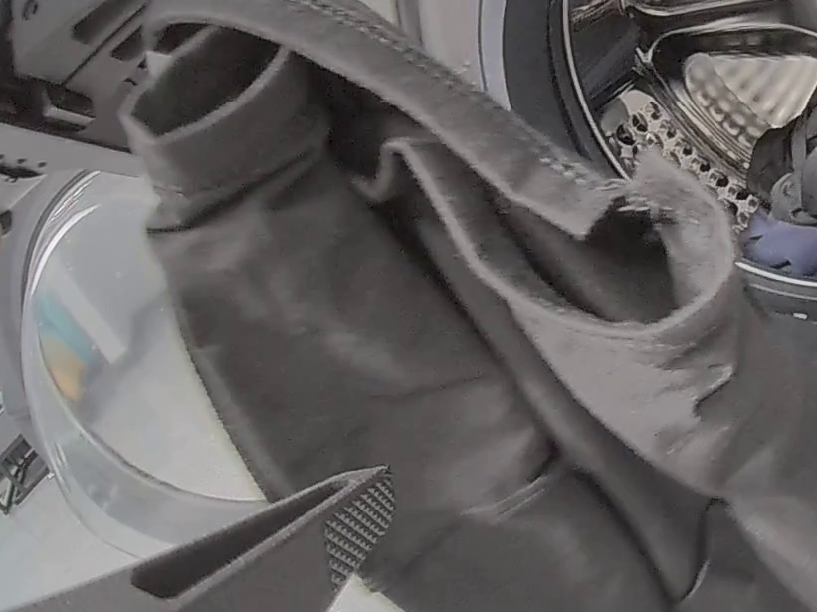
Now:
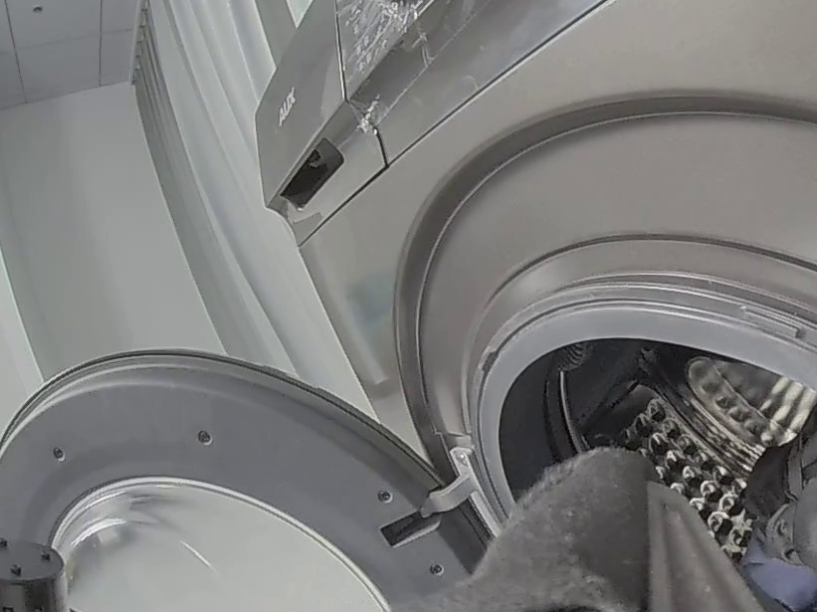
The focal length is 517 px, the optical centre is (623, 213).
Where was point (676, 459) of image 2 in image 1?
[672, 153]
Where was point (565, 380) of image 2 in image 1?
[570, 25]
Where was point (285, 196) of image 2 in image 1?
out of view
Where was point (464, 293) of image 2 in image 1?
out of view
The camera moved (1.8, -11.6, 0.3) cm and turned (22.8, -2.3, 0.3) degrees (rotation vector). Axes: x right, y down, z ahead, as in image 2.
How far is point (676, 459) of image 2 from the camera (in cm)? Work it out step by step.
Match in image 1: (672, 153)
Lens distortion: too large to triangulate
Depth ≈ 54.7 cm
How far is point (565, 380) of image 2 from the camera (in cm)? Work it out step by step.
Match in image 1: (570, 25)
Lens distortion: too large to triangulate
Depth ≈ 36.5 cm
